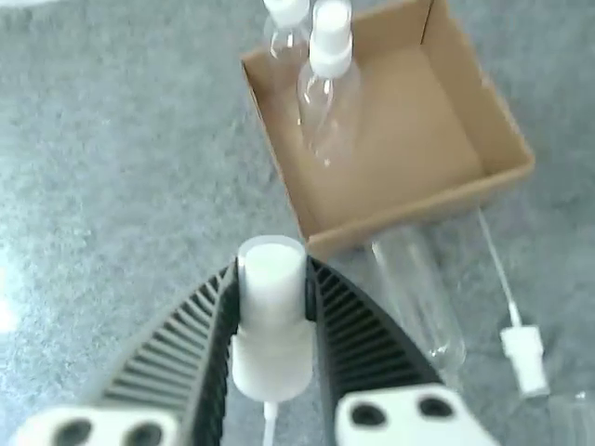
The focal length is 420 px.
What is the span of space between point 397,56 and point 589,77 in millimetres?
163

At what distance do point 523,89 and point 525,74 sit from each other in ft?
0.05

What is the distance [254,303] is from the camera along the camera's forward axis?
122mm

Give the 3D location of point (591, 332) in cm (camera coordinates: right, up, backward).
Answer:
(19.9, -7.3, -28.2)

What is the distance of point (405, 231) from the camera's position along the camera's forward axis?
0.32 m

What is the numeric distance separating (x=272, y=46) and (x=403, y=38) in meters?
0.13

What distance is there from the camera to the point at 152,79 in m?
0.40

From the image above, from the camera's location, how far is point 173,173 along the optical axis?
358 millimetres

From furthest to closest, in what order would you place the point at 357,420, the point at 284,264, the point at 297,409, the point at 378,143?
the point at 378,143, the point at 297,409, the point at 284,264, the point at 357,420

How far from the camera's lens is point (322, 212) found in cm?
33.1

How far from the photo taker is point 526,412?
0.881ft

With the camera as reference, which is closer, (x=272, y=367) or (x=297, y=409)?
(x=272, y=367)

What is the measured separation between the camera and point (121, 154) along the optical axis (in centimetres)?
37.0

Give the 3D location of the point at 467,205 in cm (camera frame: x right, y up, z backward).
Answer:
(12.0, 1.3, -29.6)

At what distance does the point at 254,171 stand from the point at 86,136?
0.529ft

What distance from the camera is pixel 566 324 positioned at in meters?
0.29

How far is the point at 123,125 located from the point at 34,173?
0.09 m

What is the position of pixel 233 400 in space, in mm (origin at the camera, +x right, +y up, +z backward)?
(-43, -120, -286)

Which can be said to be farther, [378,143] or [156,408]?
[378,143]

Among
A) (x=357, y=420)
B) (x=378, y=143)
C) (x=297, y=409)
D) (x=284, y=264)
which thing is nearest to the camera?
(x=357, y=420)

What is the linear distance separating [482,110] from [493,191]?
0.07 m

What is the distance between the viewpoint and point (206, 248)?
0.33 meters

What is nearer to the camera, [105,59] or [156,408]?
[156,408]
